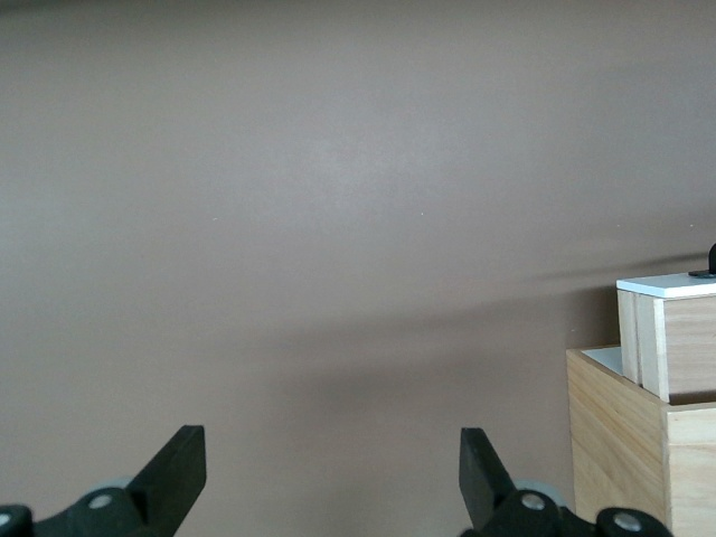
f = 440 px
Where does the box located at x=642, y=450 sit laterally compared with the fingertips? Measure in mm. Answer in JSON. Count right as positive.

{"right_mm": 289}

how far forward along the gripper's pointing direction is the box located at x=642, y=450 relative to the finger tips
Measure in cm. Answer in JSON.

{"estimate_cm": 25.2}

